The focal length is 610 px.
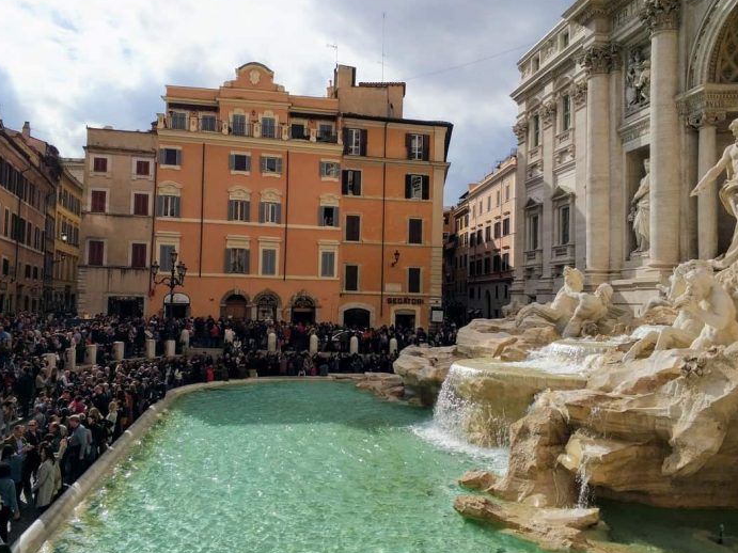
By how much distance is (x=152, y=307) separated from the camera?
33.3 metres

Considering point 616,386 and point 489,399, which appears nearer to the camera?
point 616,386

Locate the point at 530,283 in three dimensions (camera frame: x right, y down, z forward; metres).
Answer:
(7.11, 0.31, 26.84)

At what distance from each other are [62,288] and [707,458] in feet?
162

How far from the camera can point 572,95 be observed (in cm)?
2373

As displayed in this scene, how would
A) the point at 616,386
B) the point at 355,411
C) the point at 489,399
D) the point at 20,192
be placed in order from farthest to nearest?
the point at 20,192, the point at 355,411, the point at 489,399, the point at 616,386

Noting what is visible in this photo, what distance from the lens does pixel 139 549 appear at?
7.59m

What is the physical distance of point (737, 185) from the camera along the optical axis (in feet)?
50.6

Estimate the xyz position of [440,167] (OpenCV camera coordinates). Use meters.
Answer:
(4.47, -6.85, 38.13)

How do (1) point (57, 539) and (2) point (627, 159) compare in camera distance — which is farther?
(2) point (627, 159)

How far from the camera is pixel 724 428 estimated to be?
834 cm

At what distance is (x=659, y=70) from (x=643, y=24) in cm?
219

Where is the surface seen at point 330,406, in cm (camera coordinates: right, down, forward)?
(-110, 371, 1735)

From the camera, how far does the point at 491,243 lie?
4577cm

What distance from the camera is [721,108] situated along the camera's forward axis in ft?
57.0

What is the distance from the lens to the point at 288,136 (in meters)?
35.2

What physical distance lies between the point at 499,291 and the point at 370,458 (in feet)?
111

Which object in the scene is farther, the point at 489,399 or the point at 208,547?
the point at 489,399

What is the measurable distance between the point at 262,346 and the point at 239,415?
35.7ft

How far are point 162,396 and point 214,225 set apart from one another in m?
18.3

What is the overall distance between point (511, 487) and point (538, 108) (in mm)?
21113

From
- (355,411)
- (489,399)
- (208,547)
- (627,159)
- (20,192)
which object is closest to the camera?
(208,547)

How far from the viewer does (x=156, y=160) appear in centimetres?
3390
